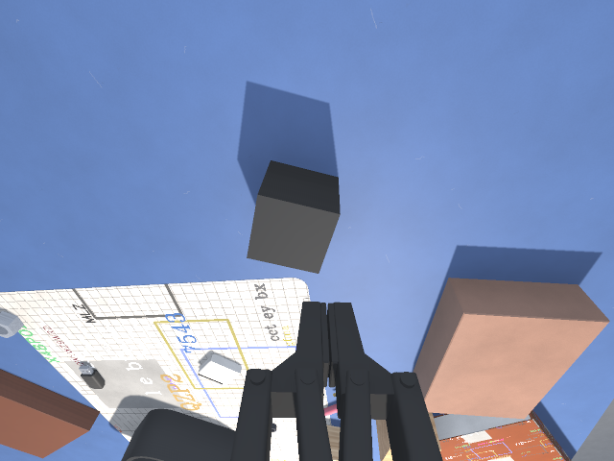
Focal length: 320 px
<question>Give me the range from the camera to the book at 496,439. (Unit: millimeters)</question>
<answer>388 mm.</answer>
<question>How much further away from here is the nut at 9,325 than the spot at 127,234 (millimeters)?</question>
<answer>66 mm.</answer>
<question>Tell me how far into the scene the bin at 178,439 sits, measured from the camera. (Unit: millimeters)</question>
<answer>435 mm.</answer>
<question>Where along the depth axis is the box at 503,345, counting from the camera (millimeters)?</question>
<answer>266 mm.</answer>
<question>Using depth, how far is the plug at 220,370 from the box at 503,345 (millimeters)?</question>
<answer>292 mm.</answer>
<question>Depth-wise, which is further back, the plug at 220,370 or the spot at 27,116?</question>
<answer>The plug at 220,370.</answer>
